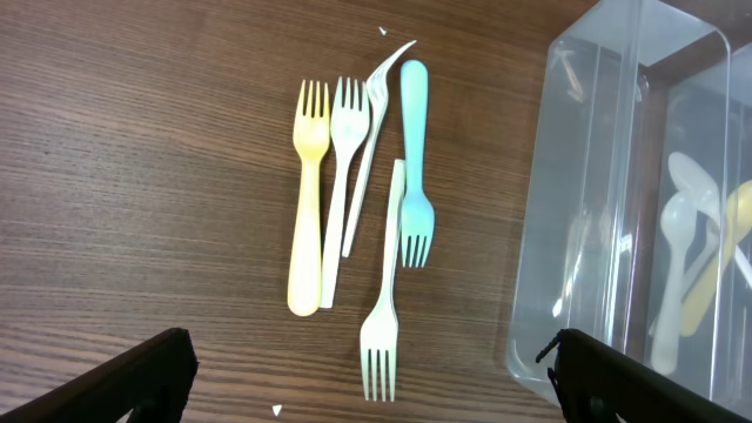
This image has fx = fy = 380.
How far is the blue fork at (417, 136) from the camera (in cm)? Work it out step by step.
Physical span ≈ 15.7 cm
Endpoints: (417, 61), (417, 267)
Apparent span = 267 - 61 = 206 px
Depth = focal length × physical span / apparent span = 380 × 15.7 / 206 = 29.0 cm
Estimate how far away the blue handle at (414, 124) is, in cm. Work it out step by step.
Physical span ≈ 10.0 cm
Endpoints: (414, 60), (414, 188)
Apparent span = 188 - 60 = 128 px
Depth = focal length × physical span / apparent span = 380 × 10.0 / 128 = 29.7 cm
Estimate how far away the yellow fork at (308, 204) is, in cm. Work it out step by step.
Physical span ≈ 16.0 cm
Endpoints: (305, 315), (313, 89)
Apparent span = √((313 - 305)² + (315 - 89)²) = 226 px
Depth = focal length × physical span / apparent span = 380 × 16.0 / 226 = 26.9 cm
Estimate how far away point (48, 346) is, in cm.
21.7
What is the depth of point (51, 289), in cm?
22.1
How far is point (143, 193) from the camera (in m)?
0.240
